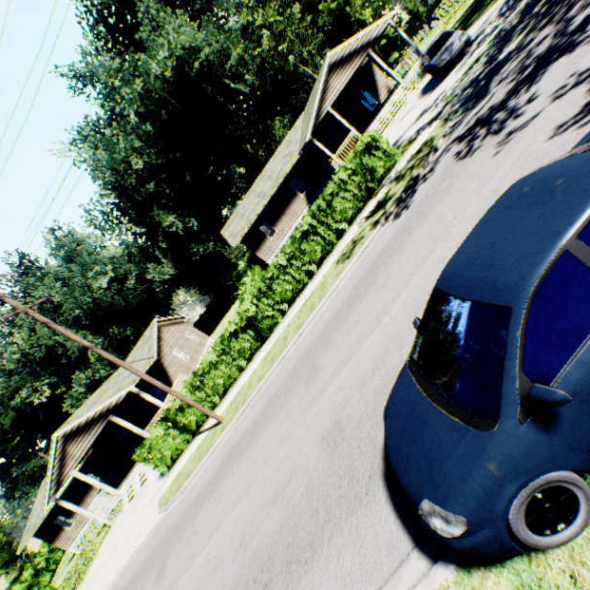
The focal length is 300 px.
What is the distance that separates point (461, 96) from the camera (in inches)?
488

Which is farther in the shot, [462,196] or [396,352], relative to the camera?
[462,196]

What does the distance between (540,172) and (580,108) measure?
4505 millimetres

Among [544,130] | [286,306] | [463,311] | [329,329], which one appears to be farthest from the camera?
[286,306]

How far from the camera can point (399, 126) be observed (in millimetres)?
19850

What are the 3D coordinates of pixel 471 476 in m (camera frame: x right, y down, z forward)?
(1.46, 1.50, 2.54)

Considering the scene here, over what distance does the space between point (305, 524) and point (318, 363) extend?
4.10 m

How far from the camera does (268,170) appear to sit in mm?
31527

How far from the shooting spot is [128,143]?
120ft

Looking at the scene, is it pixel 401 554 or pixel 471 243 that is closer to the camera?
pixel 471 243

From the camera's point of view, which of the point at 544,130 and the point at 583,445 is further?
the point at 544,130

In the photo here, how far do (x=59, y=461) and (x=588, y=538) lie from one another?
27330mm

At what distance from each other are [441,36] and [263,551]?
79.5 ft

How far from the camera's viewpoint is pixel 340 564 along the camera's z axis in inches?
173

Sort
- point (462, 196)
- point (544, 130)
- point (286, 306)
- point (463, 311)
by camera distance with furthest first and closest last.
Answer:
point (286, 306), point (462, 196), point (544, 130), point (463, 311)

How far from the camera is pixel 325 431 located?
6.62 meters

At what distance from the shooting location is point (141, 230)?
42.4 metres

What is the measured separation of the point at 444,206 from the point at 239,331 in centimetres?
1084

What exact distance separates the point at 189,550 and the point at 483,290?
10.7m

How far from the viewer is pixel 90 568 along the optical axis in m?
19.4

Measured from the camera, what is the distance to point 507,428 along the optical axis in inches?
96.3

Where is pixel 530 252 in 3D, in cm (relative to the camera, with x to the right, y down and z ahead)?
(201, -37, 262)

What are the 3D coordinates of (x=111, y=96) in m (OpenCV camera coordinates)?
(-19.41, -21.02, 31.82)
